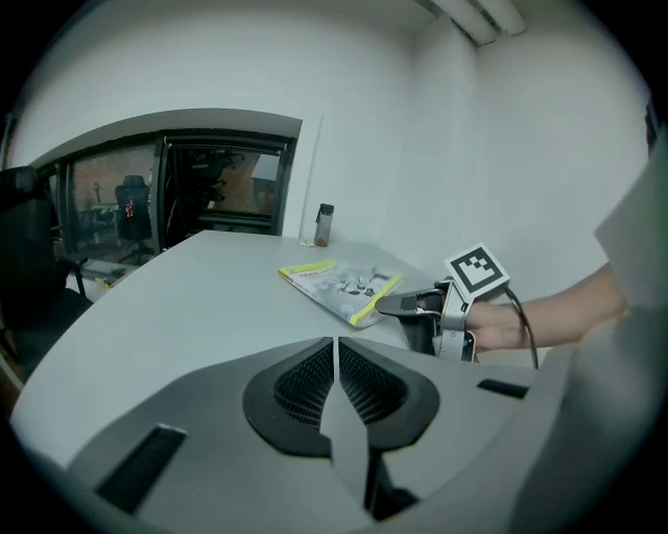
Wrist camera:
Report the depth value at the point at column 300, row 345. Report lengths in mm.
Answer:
90 millimetres.
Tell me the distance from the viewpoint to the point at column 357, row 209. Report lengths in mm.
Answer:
877 millimetres.
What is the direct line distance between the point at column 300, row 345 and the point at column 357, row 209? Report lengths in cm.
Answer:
88.4 centimetres.
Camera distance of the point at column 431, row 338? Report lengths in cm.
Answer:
20.3 centimetres.
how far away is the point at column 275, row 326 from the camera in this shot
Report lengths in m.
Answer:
0.233 metres.
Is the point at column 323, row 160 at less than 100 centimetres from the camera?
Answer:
Yes.
